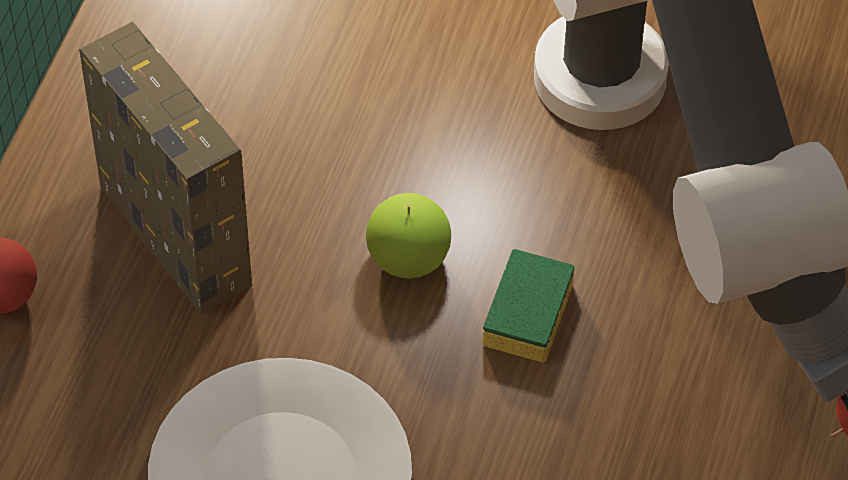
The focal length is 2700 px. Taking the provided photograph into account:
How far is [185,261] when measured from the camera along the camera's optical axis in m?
2.383

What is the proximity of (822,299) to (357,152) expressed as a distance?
0.664 metres

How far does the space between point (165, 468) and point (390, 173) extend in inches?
14.91

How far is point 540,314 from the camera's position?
7.844 feet

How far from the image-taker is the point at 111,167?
2.438m

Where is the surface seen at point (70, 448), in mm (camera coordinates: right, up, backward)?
(-307, -181, -2345)

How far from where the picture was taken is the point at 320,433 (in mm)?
2350

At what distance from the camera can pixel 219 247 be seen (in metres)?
2.364

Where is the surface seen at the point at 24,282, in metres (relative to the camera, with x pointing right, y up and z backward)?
(-0.354, -0.038, -2.390)

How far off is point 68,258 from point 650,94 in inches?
22.15

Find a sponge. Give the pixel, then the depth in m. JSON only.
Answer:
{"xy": [528, 305], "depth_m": 2.396}

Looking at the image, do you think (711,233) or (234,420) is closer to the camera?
(711,233)

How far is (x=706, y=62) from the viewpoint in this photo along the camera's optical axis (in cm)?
200.4

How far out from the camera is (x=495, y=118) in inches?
100.64

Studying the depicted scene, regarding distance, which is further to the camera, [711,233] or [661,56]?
[661,56]

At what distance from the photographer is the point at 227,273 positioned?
94.60 inches

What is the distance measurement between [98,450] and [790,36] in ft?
2.595
